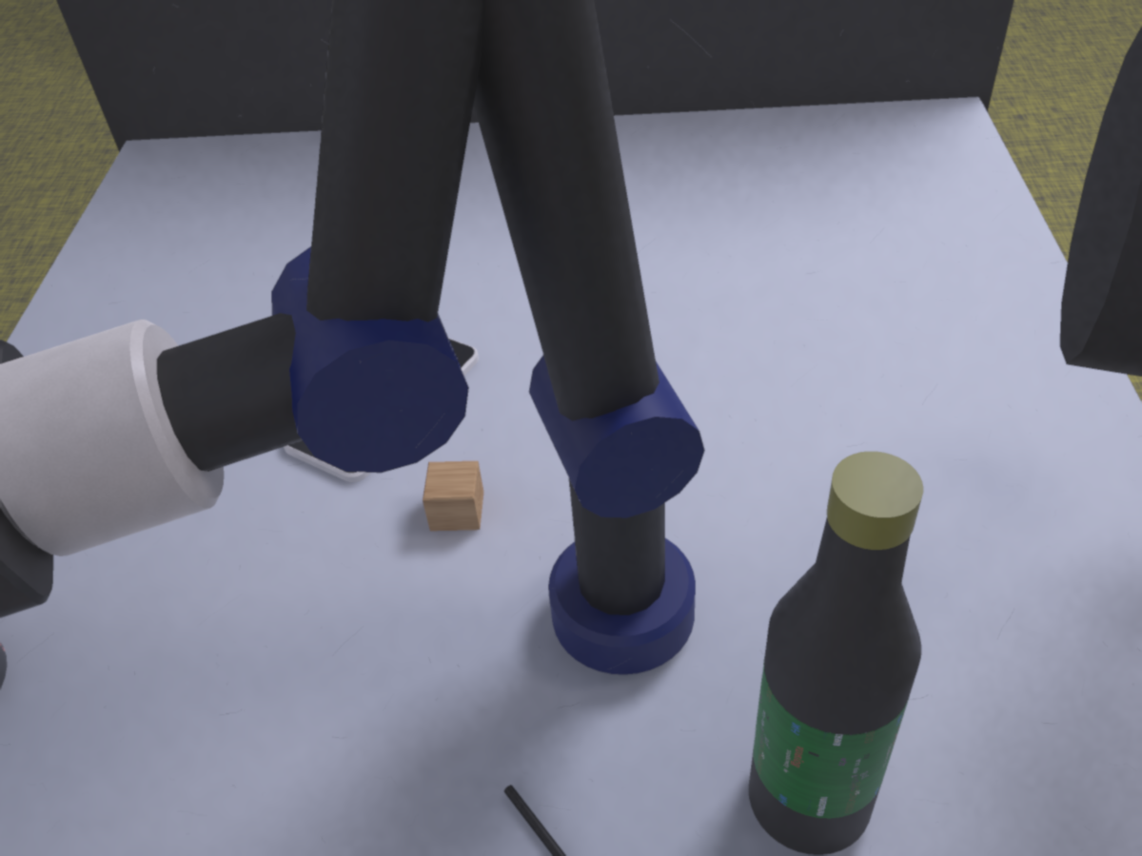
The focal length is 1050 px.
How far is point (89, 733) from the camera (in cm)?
56.7
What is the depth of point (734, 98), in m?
0.983
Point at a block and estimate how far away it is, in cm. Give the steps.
Pixel: (453, 496)
Edges: (453, 461), (453, 530)
Apparent size = 530 − 461 = 69 px
Actual size ≈ 4.2 cm
Distance = focal length × actual size ÷ apparent size = 1050 × 4.2 ÷ 69 = 63.9 cm
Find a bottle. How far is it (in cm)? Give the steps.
Pixel: (839, 664)
Edges: (766, 642), (919, 663)
Apparent size = √((919 − 766)² + (663 − 642)²) = 154 px
Actual size ≈ 5.8 cm
Distance = focal length × actual size ÷ apparent size = 1050 × 5.8 ÷ 154 = 39.5 cm
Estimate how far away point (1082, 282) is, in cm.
34.2
